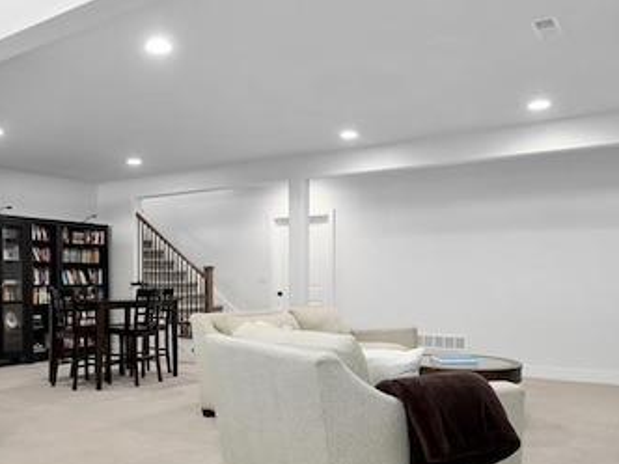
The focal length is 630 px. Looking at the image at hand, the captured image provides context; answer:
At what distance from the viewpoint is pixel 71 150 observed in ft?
23.5

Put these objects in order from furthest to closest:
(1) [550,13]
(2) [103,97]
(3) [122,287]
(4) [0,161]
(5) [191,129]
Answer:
(3) [122,287], (4) [0,161], (5) [191,129], (2) [103,97], (1) [550,13]

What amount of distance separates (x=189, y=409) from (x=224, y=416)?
88.3 inches

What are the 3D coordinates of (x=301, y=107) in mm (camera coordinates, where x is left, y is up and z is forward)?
(87, 1099, 5560)

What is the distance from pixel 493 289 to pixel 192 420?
4014 mm

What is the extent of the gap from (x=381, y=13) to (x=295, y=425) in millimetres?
2310

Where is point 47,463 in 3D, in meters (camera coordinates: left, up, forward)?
(1.57, -1.38, 3.62)

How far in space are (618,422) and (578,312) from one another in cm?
203

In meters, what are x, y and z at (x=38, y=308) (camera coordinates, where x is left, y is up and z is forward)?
(3.60, -1.01, 8.03)

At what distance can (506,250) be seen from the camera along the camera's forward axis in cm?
733

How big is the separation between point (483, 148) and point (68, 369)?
5342 mm

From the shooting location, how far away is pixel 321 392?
2.43 m

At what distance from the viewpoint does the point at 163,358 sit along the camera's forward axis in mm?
8410

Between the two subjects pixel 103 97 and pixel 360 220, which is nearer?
pixel 103 97

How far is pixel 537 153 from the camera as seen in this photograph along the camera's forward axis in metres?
6.41

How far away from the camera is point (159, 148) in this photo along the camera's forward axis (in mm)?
7187

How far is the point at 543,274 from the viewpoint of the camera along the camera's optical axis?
711 centimetres

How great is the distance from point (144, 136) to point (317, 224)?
9.88 feet

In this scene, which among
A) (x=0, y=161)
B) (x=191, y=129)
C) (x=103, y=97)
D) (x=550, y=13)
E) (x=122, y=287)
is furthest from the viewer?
(x=122, y=287)

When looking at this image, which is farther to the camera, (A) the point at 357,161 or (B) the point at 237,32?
(A) the point at 357,161

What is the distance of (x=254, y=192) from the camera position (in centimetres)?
952

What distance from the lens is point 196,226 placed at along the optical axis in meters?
10.0

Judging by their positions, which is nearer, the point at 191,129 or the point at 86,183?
the point at 191,129
